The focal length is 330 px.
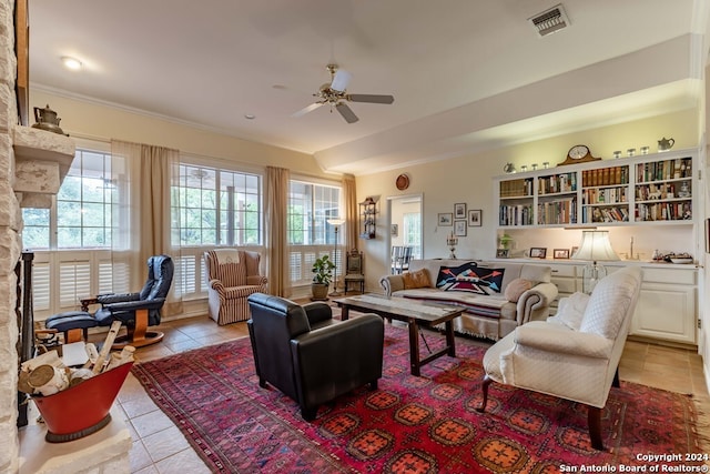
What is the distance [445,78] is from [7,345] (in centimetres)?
397

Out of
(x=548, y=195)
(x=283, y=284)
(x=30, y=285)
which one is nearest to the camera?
(x=30, y=285)

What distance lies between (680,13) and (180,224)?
5.90 meters

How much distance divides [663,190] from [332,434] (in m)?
4.32

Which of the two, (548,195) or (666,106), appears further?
(548,195)

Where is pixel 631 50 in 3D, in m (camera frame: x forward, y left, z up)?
(3.12, -2.61, 1.75)

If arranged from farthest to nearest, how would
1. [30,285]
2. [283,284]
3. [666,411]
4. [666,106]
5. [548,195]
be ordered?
[283,284], [548,195], [666,106], [666,411], [30,285]

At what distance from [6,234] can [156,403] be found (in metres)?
1.94

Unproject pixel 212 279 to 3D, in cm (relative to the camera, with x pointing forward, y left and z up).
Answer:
(482, 207, -61)

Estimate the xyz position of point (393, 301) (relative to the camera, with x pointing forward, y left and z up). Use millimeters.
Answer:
(3742, -432, -726)

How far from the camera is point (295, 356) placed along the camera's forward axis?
2.11 meters

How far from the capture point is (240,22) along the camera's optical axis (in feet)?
9.01

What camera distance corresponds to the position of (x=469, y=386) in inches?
104

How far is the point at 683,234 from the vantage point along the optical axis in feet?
12.4

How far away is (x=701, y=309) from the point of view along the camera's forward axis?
10.4ft

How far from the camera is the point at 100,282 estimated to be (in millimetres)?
4285

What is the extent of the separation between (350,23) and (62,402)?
2998 millimetres

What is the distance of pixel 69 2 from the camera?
2.50m

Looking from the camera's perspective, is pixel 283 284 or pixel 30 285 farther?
pixel 283 284

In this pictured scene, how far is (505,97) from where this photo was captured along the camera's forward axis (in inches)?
160

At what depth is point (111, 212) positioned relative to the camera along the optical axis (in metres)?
4.38

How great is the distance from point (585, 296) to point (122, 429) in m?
3.20

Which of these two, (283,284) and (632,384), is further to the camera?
(283,284)
